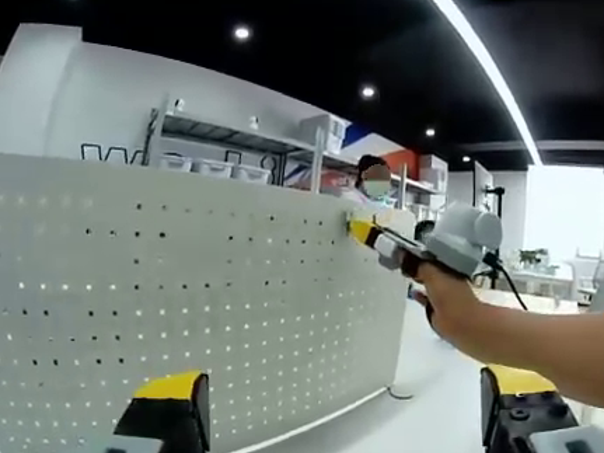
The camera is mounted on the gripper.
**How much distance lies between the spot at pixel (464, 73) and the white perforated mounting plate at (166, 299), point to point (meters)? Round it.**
3.55 m.

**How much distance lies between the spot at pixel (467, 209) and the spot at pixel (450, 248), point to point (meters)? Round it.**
0.05 m.

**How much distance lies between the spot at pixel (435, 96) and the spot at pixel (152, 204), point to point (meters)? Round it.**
3.94 m.

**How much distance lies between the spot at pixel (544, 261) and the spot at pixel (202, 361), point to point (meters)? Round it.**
4.02 m.

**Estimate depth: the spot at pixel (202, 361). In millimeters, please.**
299 mm.

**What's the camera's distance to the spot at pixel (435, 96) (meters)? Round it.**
3.31 m.

